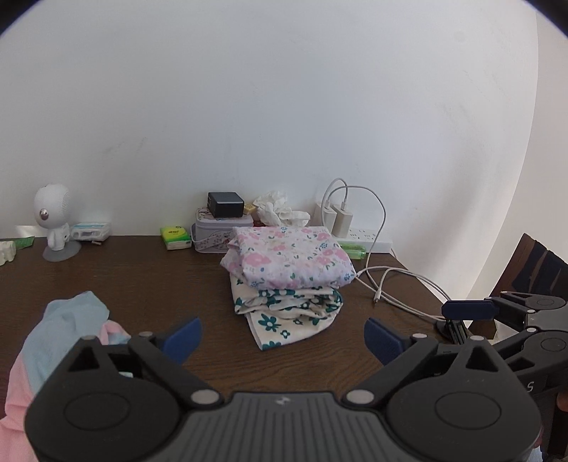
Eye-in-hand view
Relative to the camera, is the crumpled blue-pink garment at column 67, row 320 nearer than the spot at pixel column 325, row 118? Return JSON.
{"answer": true}
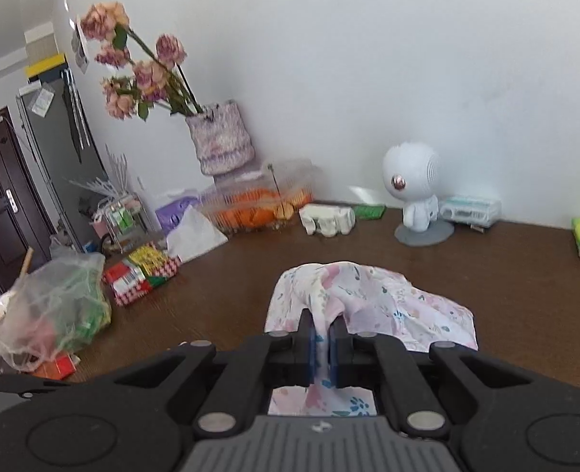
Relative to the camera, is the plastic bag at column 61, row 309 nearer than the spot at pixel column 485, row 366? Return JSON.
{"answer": false}
